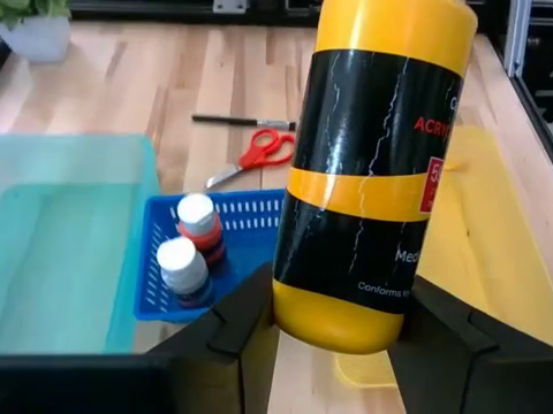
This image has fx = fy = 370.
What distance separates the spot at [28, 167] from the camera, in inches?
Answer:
about 16.2in
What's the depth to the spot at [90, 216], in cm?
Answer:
about 40.1cm
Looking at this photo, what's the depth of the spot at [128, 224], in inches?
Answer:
about 15.6in
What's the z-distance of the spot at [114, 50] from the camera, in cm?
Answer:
about 55.9cm
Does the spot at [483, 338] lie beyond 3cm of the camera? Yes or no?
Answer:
yes
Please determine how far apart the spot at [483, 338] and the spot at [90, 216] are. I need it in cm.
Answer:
about 41.1cm
